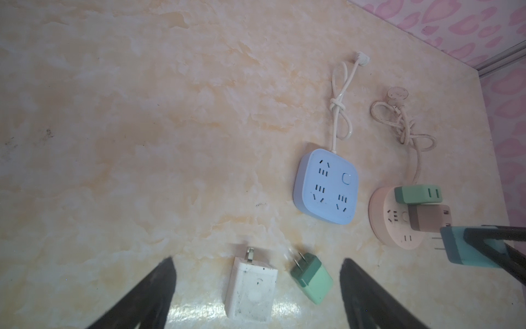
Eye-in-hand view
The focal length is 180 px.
Input: Scanning the photo bottom row first and moving up, which gets encountered earlier, the green plug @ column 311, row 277 or the brown adapter?
Output: the green plug
Input: If the brown adapter were pushed to the left in the image, would it end up nearer the photo's centre?
Output: yes
Input: With y measured upward from the image's bottom edge, is the y of the brown adapter greater than the y of the green plug?
Output: yes
Input: Would turning the camera left reduce the error in centring the brown adapter?
Output: no
